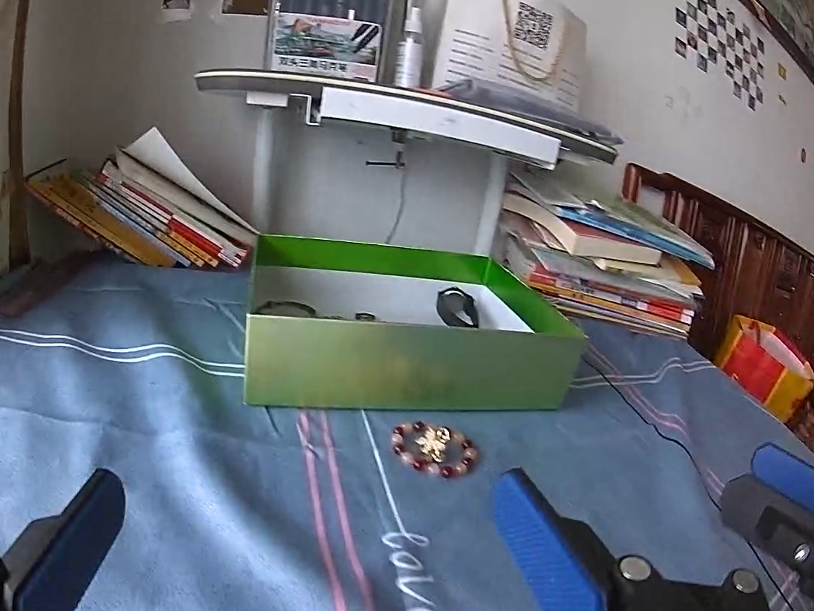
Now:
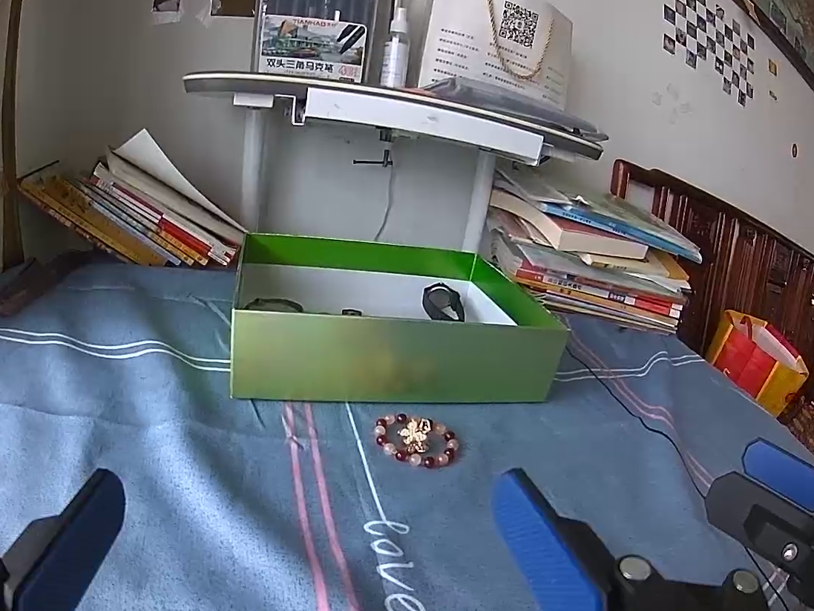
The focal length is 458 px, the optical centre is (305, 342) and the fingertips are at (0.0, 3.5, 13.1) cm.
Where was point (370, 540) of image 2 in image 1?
[389, 552]
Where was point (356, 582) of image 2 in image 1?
[375, 596]
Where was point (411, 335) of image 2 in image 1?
[426, 341]
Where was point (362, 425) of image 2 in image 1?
[379, 433]
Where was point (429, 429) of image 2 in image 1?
[447, 438]
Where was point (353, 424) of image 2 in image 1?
[369, 432]
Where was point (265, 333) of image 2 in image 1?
[279, 338]
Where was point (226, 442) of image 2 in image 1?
[240, 451]
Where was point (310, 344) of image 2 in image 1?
[325, 350]
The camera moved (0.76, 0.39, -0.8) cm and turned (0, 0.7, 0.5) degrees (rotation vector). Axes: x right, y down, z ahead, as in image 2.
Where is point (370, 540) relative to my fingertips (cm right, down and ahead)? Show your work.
In image 1: (389, 552)
Lens distortion: too large to triangulate
Depth by eye ~ 23.2 cm
Right of the camera ~ 3.5 cm
Down from the camera ~ 10.8 cm
Offset = (right, down, depth) - fingertips = (3.5, 10.8, 23.2) - (0.0, 3.5, 13.1) = (3.5, 7.3, 10.1) cm
Between the fingers? no
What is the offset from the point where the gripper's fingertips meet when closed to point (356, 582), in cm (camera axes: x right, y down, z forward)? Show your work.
In image 1: (375, 596)
Lens distortion: too large to triangulate
Depth by eye ~ 20.5 cm
Right of the camera ~ 2.5 cm
Down from the camera ~ 12.0 cm
Offset = (right, down, depth) - fingertips = (2.5, 12.0, 20.5) - (0.0, 3.5, 13.1) = (2.5, 8.5, 7.4) cm
Between the fingers? no
